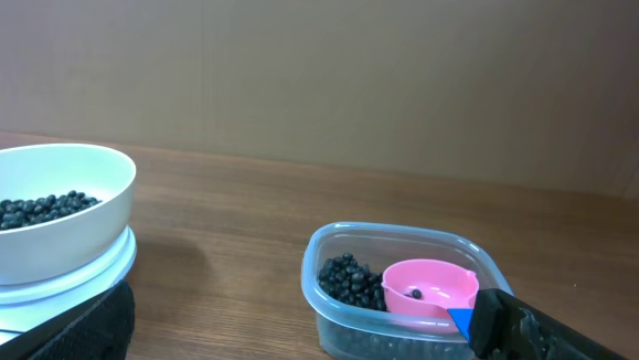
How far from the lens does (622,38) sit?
0.532 m

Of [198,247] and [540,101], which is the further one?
[540,101]

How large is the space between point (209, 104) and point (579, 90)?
0.599 meters

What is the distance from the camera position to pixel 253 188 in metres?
0.537

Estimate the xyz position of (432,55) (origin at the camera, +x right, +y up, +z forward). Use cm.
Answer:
(17.4, 19.2, 55.4)

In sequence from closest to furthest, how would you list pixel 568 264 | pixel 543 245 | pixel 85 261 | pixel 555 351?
pixel 555 351
pixel 85 261
pixel 568 264
pixel 543 245

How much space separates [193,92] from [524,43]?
1.733 ft

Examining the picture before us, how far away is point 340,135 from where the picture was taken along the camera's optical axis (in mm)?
618

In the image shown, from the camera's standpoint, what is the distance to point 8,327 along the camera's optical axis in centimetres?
26.1

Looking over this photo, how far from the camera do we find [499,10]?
0.522 meters

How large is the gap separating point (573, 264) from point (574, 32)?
0.338 metres

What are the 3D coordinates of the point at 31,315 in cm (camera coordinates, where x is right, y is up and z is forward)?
(-22.4, -10.5, 27.1)

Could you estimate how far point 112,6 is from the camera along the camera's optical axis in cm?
54.1

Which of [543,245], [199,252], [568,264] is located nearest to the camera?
[199,252]

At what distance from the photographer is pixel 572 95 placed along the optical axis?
22.49 inches

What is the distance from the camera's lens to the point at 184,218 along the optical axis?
17.73 inches

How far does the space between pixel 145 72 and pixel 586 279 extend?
27.20 inches

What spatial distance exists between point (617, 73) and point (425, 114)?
0.948ft

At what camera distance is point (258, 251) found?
0.407m

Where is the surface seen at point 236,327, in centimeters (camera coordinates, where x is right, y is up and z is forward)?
(-7.2, -12.9, 31.2)

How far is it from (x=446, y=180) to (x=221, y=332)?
0.465 metres

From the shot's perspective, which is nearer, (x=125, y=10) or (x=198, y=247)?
(x=198, y=247)

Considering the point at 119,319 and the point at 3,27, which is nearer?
the point at 119,319
